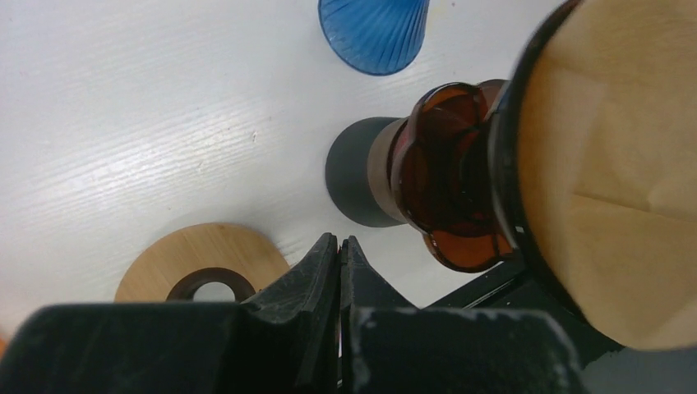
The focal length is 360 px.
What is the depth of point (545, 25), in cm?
8.8
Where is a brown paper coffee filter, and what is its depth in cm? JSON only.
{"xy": [608, 133], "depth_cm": 8.0}
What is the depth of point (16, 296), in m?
0.229
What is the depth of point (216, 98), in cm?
26.2
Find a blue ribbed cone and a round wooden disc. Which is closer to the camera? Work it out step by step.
Blue ribbed cone: pixel (373, 29), depth ≈ 28.1 cm
Round wooden disc: pixel (214, 245), depth ≈ 24.3 cm
Depths: 24.3 < 28.1
Answer: round wooden disc
